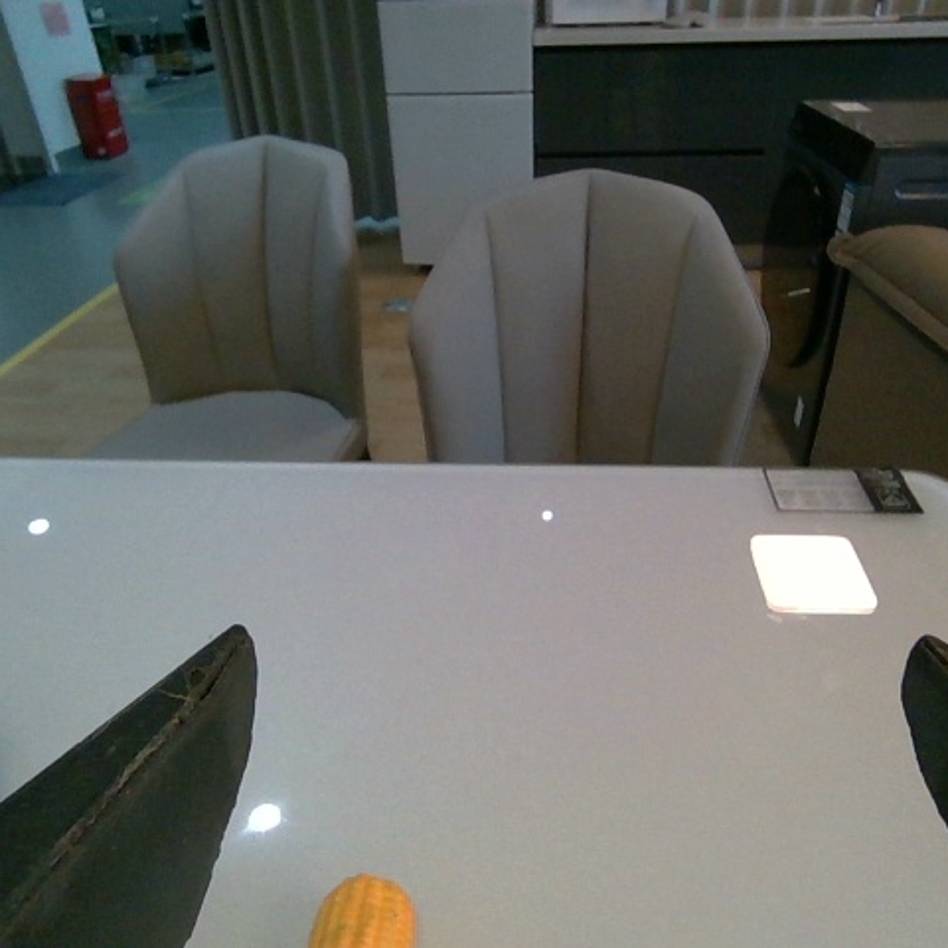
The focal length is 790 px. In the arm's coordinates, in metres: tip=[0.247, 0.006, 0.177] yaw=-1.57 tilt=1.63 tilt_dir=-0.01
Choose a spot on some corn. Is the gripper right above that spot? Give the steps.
Corn: pixel (366, 915)
Where the gripper would land: below the picture
Gap right in the picture ≈ -0.085 m
Gap up in the picture ≈ 0.161 m
Picture right, in the arm's axes = (cos(yaw), sin(yaw)) = (cos(-1.57), sin(-1.57)) = (0.001, -1.000)
Picture up, in the arm's axes = (-sin(yaw), cos(yaw)) = (1.000, 0.001)
Move = gap right · picture right + gap up · picture up = -0.085 · (0.001, -1.000) + 0.161 · (1.000, 0.001) = (0.161, 0.085) m
Goal = tip + move = (0.247, 0.006) + (0.161, 0.085) = (0.408, 0.091) m
Distance to move = √(0.161² + 0.085²) = 0.182 m
Lined up (within 0.02 m)? 0.182 ≥ 0.02, so no
